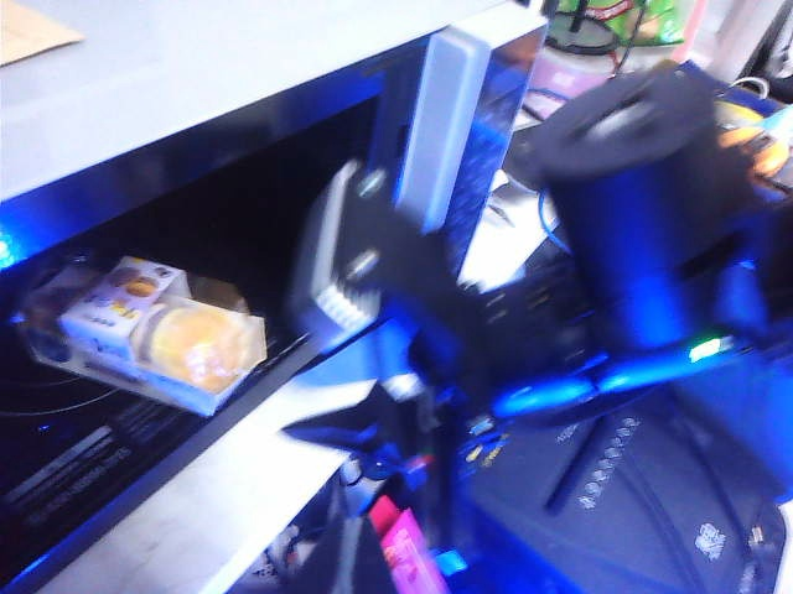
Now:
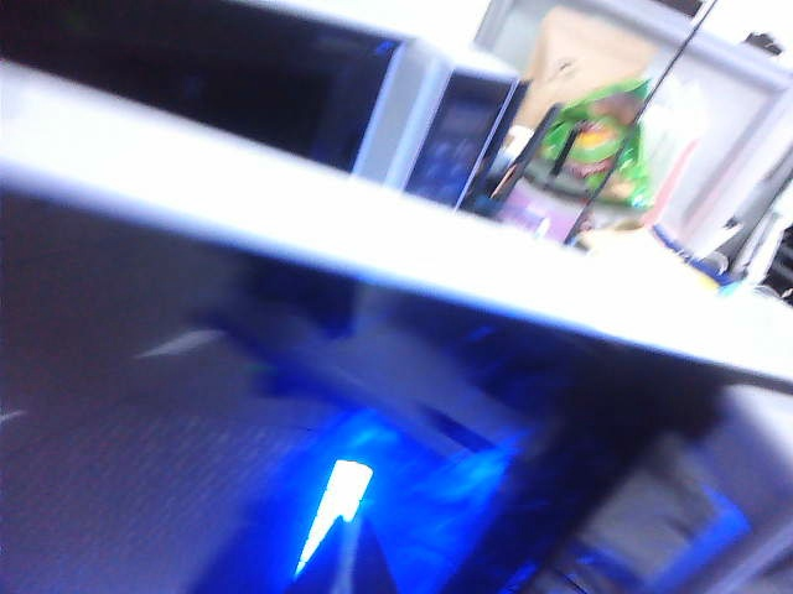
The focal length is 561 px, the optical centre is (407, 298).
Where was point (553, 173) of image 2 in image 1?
[573, 30]
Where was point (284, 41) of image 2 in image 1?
[337, 93]
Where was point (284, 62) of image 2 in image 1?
[339, 108]
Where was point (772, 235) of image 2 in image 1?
out of view
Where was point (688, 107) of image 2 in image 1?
out of view
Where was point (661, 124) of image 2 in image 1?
out of view
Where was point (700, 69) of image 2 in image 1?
out of view
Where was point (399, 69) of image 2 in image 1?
[435, 60]
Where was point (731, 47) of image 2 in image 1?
out of view
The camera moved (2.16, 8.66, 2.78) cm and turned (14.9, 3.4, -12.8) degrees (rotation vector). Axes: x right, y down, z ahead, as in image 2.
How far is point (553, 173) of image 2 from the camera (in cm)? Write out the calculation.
In image 1: (573, 30)
Lens distortion: small
Corrected for the turn = (573, 30) rotated by (-14.9, -3.4, 12.8) degrees = (561, 229)
Parallax in y = 229 − 173 = 56 px
Pixels from centre = 229 − 298 = -69 px
Depth = (focal length × move down − pixels from centre × move ahead) / parallax = (561 × 8.66 − (-69) × 2.78) / 56 = (4858.26 − (-191.82)) / 56 = 5050.08 / 56 = 90.2 cm
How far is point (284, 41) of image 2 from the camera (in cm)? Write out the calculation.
In image 1: (337, 93)
Lens distortion: small
Corrected for the turn = (337, 93) rotated by (-14.9, -3.4, 12.8) degrees = (337, 232)
Parallax in y = 232 − 41 = 191 px
Pixels from centre = 232 − 298 = -66 px
Depth = (focal length × move down − pixels from centre × move ahead) / parallax = (561 × 8.66 − (-66) × 2.78) / 191 = (4858.26 − (-183.48)) / 191 = 5041.74 / 191 = 26.4 cm
